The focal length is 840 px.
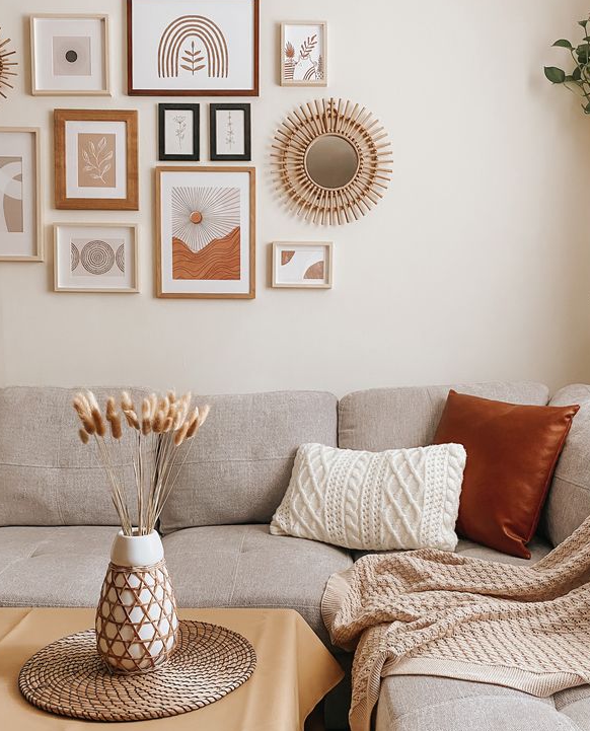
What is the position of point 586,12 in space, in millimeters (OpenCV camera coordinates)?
(988, -1194, 2894)

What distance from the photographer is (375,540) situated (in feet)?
7.55

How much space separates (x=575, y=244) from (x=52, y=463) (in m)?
1.91

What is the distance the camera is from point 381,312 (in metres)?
2.95

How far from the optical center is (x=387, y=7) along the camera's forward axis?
9.49 ft

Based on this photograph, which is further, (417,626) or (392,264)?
(392,264)

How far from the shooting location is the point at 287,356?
297 centimetres

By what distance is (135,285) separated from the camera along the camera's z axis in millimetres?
2936

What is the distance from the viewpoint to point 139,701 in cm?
124

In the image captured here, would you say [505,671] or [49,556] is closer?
[505,671]

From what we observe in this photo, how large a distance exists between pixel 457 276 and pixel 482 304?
132 mm

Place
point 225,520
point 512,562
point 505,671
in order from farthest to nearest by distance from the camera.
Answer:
point 225,520 > point 512,562 > point 505,671

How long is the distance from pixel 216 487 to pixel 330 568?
1.78 feet

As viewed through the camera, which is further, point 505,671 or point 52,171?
point 52,171

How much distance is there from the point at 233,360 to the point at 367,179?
78cm

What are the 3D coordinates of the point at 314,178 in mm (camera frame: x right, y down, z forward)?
(68, -641, 2913)

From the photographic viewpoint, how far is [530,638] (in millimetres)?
1649

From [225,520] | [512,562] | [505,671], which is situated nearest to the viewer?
[505,671]

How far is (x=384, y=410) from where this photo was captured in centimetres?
265

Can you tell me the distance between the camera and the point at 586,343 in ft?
9.75

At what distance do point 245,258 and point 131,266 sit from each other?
401 millimetres

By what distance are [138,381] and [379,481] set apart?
104 centimetres

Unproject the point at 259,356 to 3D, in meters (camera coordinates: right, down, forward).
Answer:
(-0.13, -0.03, 2.97)
